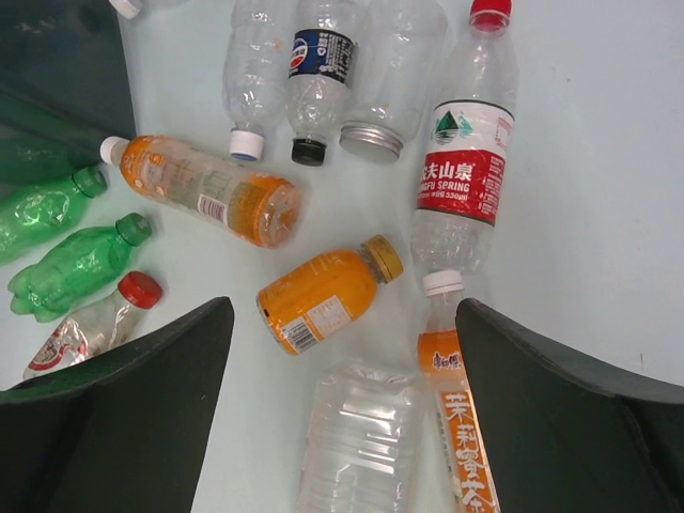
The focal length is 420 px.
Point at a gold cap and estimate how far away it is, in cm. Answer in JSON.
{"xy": [378, 246], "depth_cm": 34.2}
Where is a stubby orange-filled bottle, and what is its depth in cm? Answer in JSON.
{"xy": [328, 291], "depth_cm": 32.3}
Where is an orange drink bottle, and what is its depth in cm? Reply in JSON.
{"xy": [440, 360], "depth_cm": 29.7}
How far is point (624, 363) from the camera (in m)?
0.319
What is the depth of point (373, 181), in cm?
38.9
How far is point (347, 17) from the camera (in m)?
0.369
